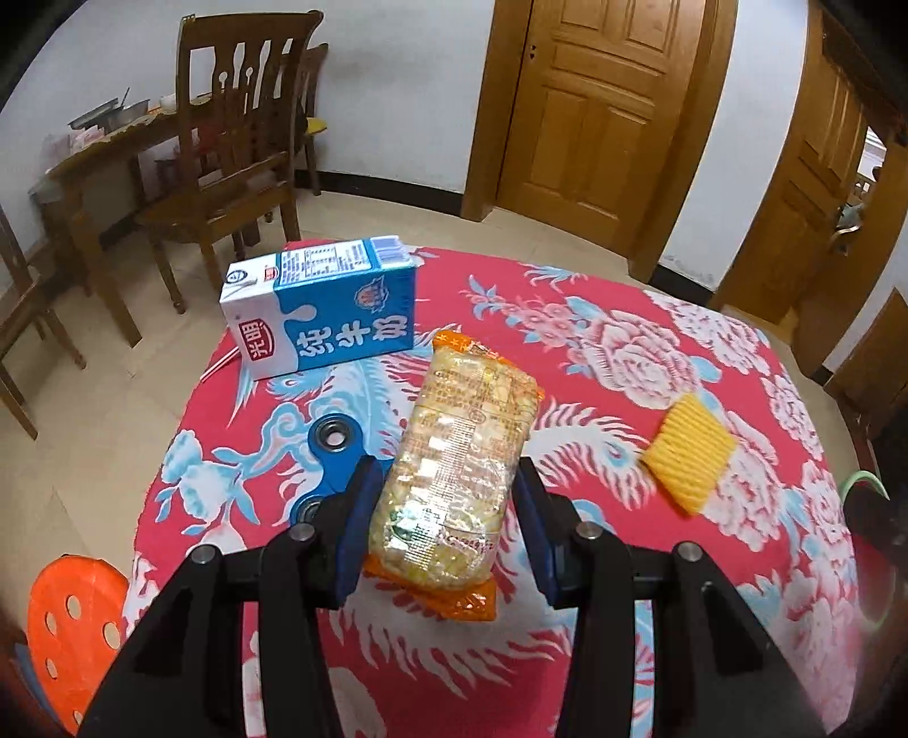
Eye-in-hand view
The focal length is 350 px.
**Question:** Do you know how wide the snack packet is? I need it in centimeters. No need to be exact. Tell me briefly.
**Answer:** Maybe 4 centimeters.

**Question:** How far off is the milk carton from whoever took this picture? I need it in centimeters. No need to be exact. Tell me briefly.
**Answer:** 17 centimeters, roughly.

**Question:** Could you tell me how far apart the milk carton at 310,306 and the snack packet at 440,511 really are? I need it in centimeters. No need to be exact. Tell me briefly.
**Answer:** Roughly 13 centimeters.

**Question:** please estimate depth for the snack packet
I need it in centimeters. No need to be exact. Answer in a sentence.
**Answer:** It's 10 centimeters away.

